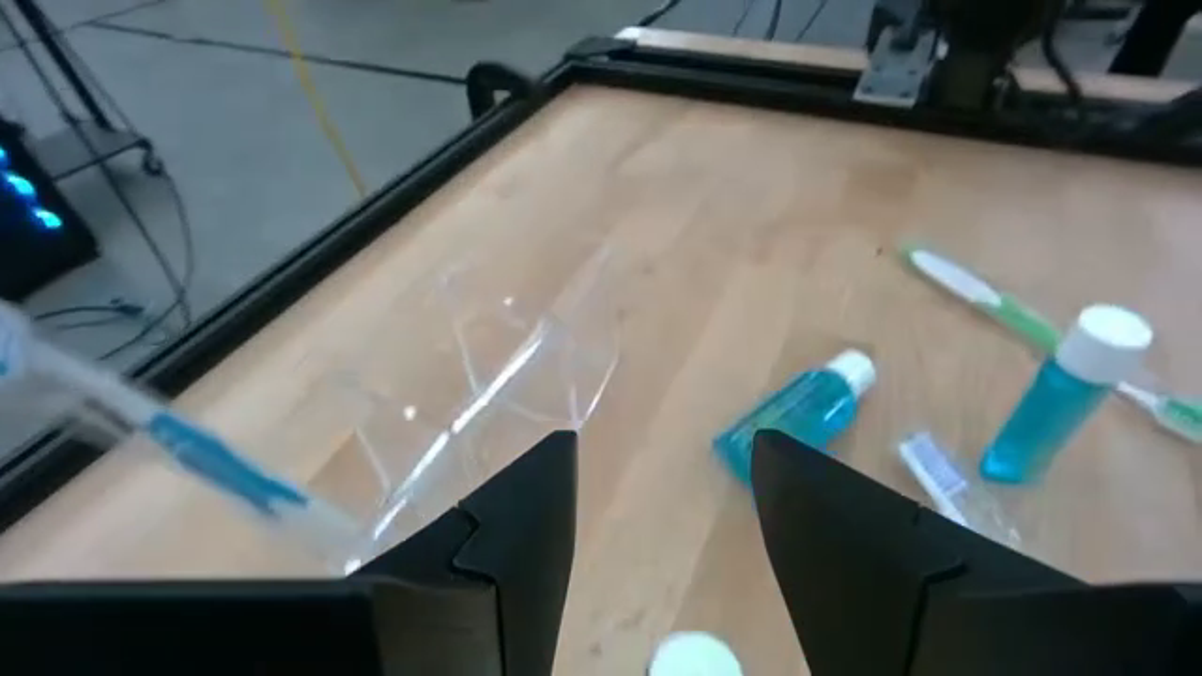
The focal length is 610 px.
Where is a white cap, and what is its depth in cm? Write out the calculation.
Location: (1103, 346)
Opposite edges: (1087, 379), (1122, 308)
Apparent size = sqrt((1122 - 1087)^2 + (379 - 308)^2) = 79 px
Actual size ≈ 2.8 cm
Depth = focal length * actual size / apparent size = 610 * 2.8 / 79 = 21.6 cm
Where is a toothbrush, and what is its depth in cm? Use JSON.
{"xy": [1161, 412], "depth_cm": 29.1}
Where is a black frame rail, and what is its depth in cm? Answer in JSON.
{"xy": [607, 62], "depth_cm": 61.8}
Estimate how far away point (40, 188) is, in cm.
184.9
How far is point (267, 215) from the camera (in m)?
2.060
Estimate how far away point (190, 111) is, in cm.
273.5
